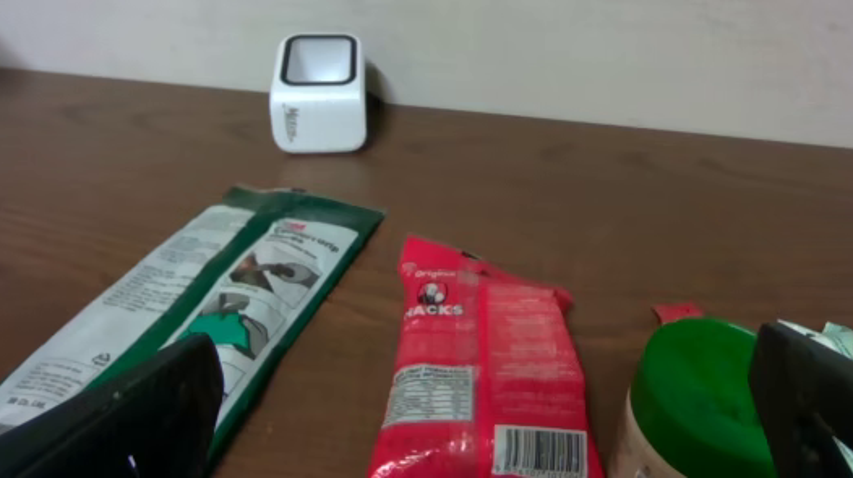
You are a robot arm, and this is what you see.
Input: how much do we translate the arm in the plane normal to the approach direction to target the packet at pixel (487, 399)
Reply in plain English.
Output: I'd say 4 mm to the right and 121 mm down.
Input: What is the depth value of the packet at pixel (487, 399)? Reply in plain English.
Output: The depth is 244 mm.
